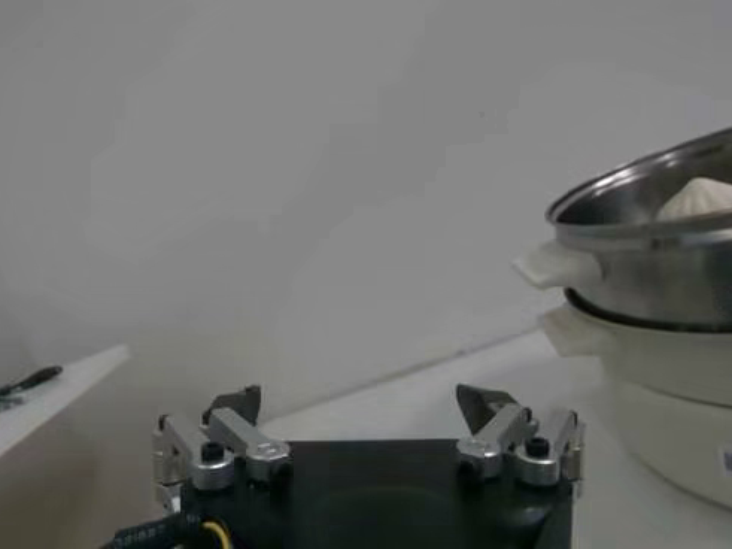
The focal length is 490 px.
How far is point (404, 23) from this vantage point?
0.66 m

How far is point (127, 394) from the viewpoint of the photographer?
77.5 centimetres

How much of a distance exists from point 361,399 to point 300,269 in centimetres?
21.3

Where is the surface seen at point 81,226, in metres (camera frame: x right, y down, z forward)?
(-0.436, -0.074, 0.719)

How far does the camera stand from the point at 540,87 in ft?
2.23

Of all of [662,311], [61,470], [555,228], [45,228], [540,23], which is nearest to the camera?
[662,311]

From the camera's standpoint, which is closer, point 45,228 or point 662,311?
point 662,311

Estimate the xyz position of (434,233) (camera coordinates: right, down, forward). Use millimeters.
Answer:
(98, -59, 723)

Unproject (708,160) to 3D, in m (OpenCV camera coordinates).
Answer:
(0.328, -0.109, 0.489)

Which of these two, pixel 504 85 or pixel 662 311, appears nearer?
pixel 662 311

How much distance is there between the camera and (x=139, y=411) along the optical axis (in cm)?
78.1

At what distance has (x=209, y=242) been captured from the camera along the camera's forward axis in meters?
0.72

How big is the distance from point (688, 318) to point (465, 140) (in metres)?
0.44

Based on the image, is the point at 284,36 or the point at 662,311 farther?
the point at 284,36

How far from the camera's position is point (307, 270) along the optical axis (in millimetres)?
734

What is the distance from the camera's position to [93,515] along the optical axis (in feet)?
2.71

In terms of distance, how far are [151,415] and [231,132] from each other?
0.47 meters

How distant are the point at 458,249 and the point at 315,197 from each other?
0.730 ft

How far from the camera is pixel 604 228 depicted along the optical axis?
1.093 feet

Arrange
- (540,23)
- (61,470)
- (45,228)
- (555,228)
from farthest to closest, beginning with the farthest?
(61,470) > (45,228) > (540,23) > (555,228)

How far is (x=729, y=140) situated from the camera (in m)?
0.48

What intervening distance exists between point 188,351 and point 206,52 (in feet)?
1.46

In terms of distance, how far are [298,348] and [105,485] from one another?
0.43m
